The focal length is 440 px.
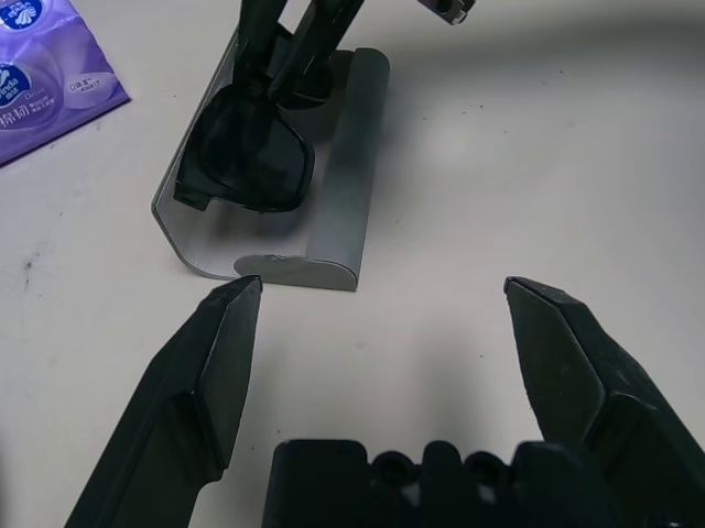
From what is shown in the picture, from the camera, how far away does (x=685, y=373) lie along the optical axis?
16.6 cm

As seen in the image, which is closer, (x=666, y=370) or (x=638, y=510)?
(x=638, y=510)

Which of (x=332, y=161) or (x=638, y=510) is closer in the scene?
(x=638, y=510)

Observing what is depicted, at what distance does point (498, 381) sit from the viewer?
0.172m

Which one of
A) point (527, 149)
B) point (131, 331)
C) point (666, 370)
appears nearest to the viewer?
point (666, 370)

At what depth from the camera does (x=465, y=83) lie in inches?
10.71

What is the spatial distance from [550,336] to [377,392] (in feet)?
0.302

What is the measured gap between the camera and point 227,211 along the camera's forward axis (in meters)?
0.226

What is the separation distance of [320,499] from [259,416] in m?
0.126

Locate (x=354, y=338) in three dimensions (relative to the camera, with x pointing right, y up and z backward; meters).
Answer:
(0.000, -0.033, -0.188)

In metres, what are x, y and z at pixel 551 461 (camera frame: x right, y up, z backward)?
(0.028, -0.028, -0.060)

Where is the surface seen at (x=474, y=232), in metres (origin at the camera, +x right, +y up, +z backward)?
(0.059, 0.015, -0.211)

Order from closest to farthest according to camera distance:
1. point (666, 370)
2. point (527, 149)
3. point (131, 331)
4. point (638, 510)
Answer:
point (638, 510) < point (666, 370) < point (131, 331) < point (527, 149)

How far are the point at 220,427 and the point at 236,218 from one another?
0.506ft

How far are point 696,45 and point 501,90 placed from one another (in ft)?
0.418

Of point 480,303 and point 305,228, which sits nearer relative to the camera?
point 480,303

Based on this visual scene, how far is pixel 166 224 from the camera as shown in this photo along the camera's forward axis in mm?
183

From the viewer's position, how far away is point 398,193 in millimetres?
229

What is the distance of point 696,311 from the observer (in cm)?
17.9

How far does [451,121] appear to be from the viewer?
255mm

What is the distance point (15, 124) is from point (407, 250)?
0.246 meters

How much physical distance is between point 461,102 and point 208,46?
0.639 feet

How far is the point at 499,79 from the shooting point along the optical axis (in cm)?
27.1
